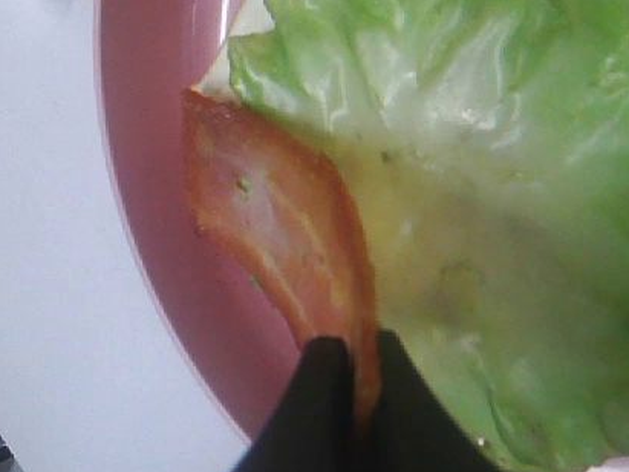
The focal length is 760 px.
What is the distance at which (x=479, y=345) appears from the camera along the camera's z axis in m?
0.153

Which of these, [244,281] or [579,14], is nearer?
[579,14]

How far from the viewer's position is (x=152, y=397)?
281 millimetres

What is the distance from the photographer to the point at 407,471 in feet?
0.265

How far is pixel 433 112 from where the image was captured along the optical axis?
0.477ft

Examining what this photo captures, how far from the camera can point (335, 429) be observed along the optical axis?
0.091 metres

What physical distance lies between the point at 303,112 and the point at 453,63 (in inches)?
1.52

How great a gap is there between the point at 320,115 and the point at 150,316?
134 millimetres

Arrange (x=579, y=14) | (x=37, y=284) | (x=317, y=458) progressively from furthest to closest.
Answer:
(x=37, y=284)
(x=579, y=14)
(x=317, y=458)

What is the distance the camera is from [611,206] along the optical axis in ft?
0.417

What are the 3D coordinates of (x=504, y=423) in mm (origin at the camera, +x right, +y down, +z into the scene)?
(39, 38, 158)

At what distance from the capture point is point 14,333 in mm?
332

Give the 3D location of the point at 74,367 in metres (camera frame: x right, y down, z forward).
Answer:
(-0.094, 0.051, 0.309)

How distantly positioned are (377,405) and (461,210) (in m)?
0.058

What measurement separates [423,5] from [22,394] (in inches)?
10.63

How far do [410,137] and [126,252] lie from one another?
0.150 meters

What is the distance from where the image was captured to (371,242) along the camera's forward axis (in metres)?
0.161

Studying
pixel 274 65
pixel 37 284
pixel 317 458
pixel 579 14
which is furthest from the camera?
pixel 37 284

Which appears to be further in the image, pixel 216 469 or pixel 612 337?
pixel 216 469

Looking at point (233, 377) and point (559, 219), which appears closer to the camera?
point (559, 219)

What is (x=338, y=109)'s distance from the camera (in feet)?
0.524

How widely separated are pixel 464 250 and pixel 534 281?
15 millimetres

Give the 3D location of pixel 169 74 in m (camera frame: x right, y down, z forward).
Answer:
(-0.040, -0.044, 0.207)
